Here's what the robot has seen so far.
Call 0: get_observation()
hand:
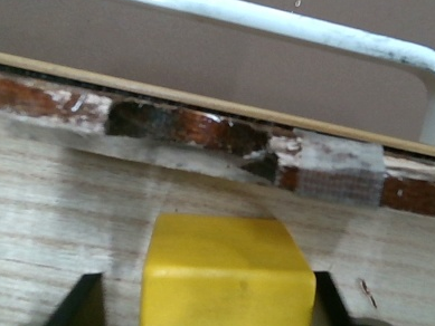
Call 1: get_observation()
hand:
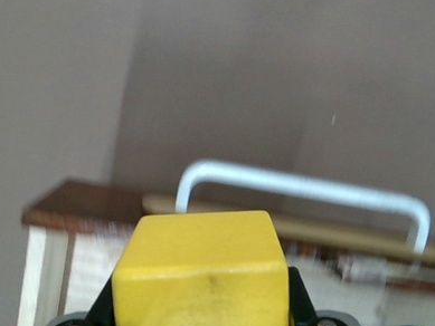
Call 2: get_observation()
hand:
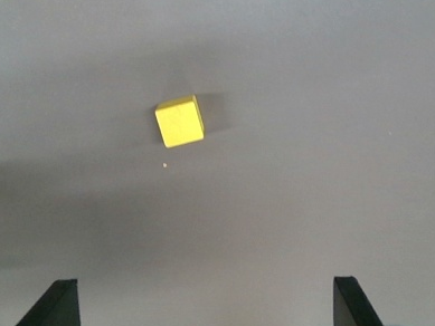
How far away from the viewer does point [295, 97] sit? The estimated depth of point [295, 97] from the camera is 57.1 cm.
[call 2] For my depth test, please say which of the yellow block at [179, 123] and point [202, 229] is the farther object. Given the yellow block at [179, 123] and point [202, 229], the farther one from the lens is point [202, 229].
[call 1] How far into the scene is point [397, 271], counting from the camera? The range from the camera to point [397, 271] is 24.8 cm.
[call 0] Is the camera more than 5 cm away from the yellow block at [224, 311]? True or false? True.
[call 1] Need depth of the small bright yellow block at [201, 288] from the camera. The scene depth at the small bright yellow block at [201, 288] is 12.3 cm.
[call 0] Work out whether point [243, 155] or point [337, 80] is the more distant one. Out of point [243, 155] and point [337, 80], the one further from the camera is point [337, 80].
